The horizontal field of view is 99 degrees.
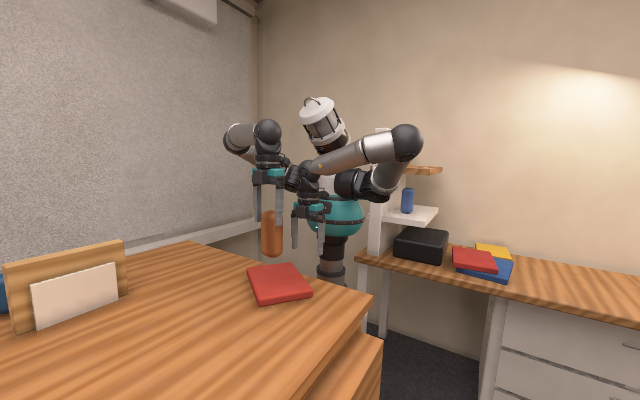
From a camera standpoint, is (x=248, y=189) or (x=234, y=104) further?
(x=248, y=189)

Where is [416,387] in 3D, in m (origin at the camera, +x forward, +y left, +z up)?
(1.541, -0.545, -1.059)

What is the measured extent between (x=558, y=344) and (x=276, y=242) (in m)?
1.27

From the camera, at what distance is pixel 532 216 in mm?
1522

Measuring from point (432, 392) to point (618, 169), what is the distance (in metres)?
1.48

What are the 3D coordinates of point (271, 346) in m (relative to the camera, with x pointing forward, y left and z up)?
(0.586, 0.104, -0.315)

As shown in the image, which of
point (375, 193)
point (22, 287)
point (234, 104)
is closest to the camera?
point (22, 287)

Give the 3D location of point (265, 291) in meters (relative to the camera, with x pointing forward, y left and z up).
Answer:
(0.761, 0.152, -0.255)

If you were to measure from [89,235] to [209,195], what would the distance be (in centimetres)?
74.6

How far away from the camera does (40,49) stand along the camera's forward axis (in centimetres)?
119.2

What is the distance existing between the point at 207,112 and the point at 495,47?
1832mm

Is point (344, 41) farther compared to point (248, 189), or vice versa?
point (248, 189)

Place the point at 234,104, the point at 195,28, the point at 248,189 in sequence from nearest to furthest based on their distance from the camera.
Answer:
the point at 195,28 < the point at 234,104 < the point at 248,189

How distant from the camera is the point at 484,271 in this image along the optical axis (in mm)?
1204

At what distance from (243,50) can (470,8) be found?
1.57 meters

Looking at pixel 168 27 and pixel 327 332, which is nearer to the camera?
pixel 327 332

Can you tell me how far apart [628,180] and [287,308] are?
67.77 inches

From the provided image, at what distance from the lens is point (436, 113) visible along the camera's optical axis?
1704mm

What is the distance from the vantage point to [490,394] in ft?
4.28

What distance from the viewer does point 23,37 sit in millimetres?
1146

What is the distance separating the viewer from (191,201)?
6.238 ft

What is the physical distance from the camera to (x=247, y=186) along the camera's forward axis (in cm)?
234.3

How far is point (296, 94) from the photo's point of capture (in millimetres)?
2210
